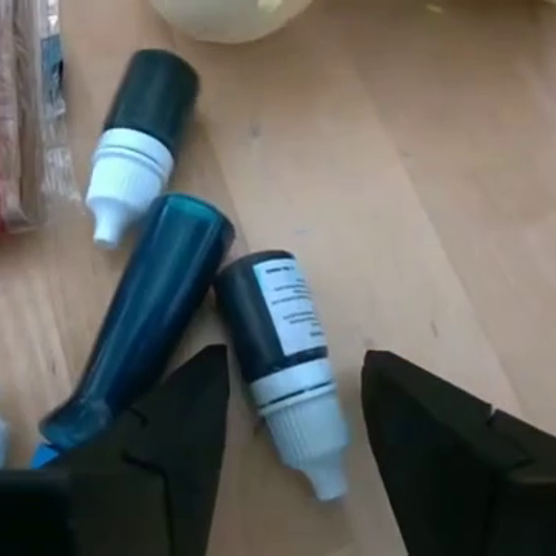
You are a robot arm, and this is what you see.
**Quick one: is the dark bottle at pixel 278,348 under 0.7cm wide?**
No.

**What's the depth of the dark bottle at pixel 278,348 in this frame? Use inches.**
3.8in.

